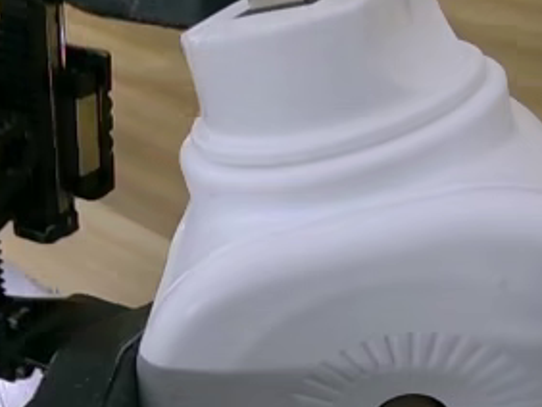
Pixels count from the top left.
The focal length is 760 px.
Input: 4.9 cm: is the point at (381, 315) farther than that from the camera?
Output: Yes.
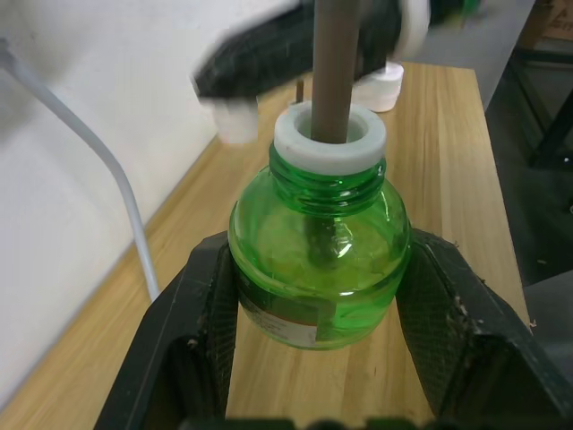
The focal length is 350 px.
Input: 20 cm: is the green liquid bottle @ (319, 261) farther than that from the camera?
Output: No.
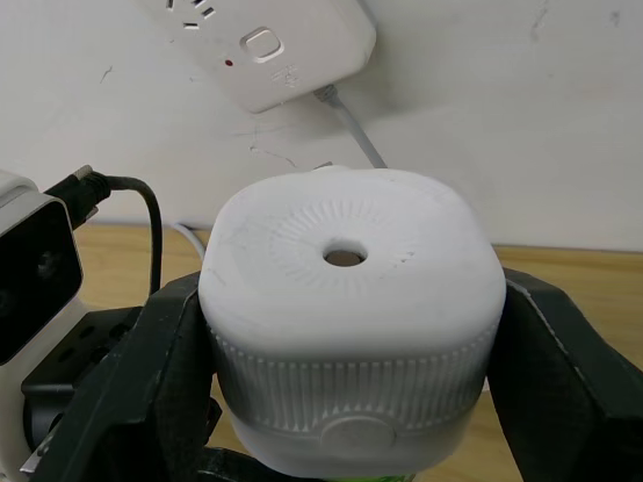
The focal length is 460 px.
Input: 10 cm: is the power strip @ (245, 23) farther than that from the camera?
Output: Yes.
